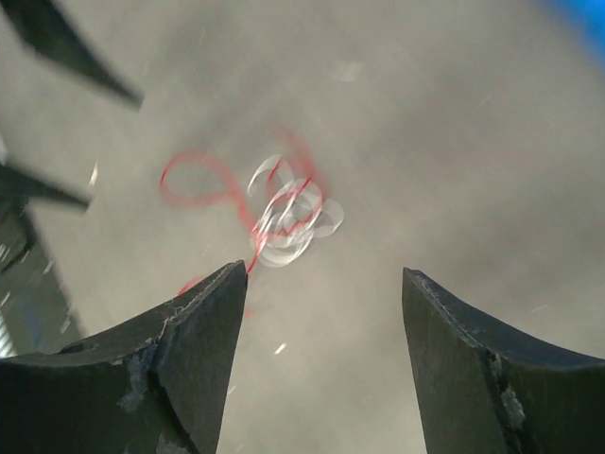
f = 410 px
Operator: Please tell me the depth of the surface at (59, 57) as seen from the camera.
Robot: 26.2 cm
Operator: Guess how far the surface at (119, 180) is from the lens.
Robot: 43.6 cm
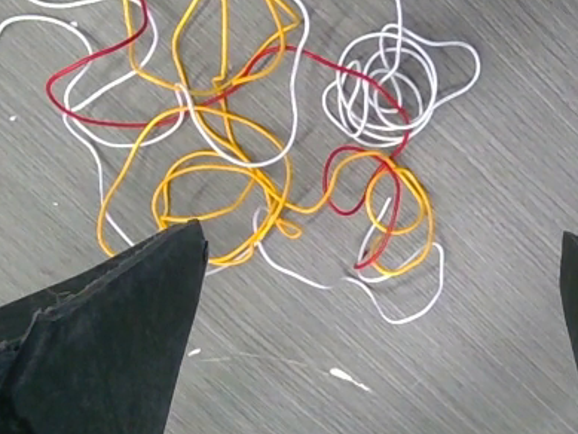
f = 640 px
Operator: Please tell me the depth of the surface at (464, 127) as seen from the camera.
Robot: 30.0 cm
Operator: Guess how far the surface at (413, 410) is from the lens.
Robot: 36.3 cm
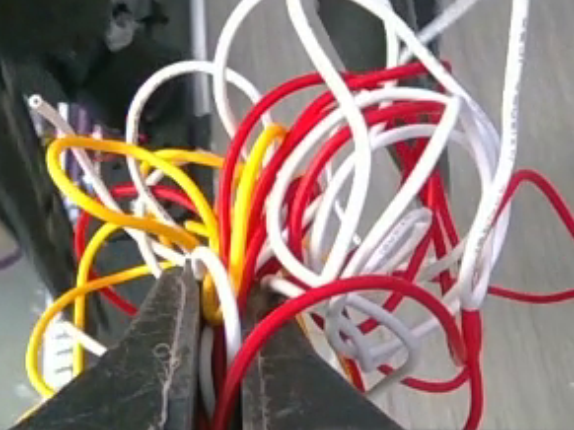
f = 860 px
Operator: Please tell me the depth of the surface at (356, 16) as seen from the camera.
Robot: 22.1 cm
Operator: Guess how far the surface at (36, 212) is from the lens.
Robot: 18.2 cm
